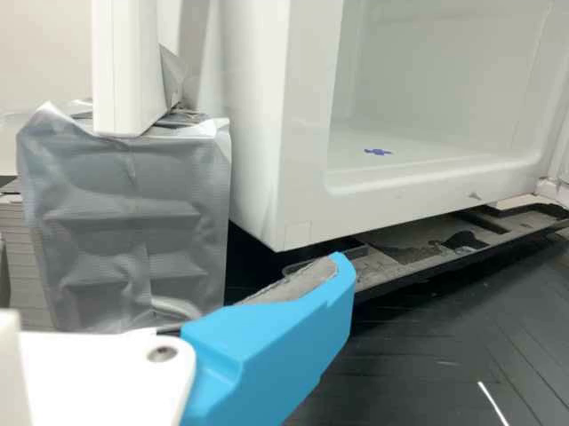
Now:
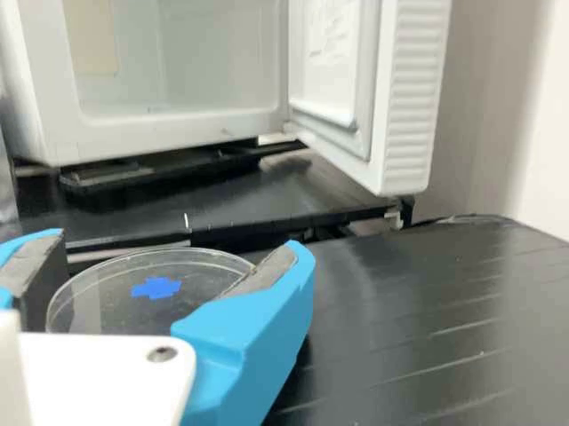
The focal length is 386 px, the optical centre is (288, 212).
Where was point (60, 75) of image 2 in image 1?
[314, 127]
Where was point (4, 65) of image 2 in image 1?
[230, 99]
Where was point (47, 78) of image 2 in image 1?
[297, 131]
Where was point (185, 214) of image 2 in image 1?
[476, 376]
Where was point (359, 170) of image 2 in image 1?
out of view
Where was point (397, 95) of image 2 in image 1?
out of view
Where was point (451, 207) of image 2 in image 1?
out of view
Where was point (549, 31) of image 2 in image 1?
out of view
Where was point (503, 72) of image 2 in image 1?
out of view
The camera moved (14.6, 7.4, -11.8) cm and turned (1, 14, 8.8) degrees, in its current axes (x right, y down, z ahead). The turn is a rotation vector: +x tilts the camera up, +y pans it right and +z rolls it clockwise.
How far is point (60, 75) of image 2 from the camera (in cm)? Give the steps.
Match in image 1: (314, 127)
Lens distortion: small
Without the rotation = (314, 127) rotated by (-1, -14, -8.8) degrees = (206, 137)
Parallax in x = 206 − 60 = 146 px
Pixels from centre = 206 − 288 = -82 px
Depth = (focal length × move right − pixels from centre × move ahead) ÷ parallax = (386 × 14.6 − (-82) × (-11.8)) ÷ 146 = (5635.6 − 967.6) ÷ 146 = 4668 ÷ 146 = 32.0 cm
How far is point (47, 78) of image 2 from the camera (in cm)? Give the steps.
Match in image 1: (297, 131)
Lens distortion: small
Without the rotation = (297, 131) rotated by (-1, -14, -8.8) degrees = (189, 143)
Parallax in x = 189 − 47 = 142 px
Pixels from centre = 189 − 288 = -99 px
Depth = (focal length × move right − pixels from centre × move ahead) ÷ parallax = (386 × 14.6 − (-99) × (-11.8)) ÷ 142 = (5635.6 − 1168.2) ÷ 142 = 4467.4 ÷ 142 = 31.5 cm
